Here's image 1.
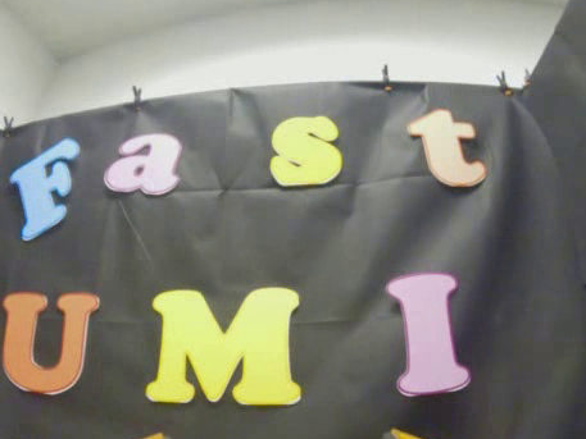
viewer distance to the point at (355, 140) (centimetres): 112.3
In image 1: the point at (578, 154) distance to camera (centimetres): 86.8
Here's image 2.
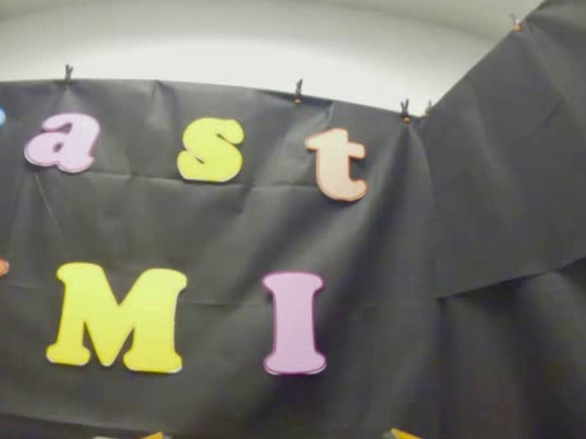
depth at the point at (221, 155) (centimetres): 120.6
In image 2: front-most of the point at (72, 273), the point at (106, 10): point at (72, 273)
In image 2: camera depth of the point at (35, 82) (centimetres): 114.5
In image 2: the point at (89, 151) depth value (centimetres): 110.7
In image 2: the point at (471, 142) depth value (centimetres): 111.9
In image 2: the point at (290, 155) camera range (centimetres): 126.6
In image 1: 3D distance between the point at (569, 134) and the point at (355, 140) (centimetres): 60.4
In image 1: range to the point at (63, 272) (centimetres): 96.4
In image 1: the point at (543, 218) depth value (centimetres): 93.1
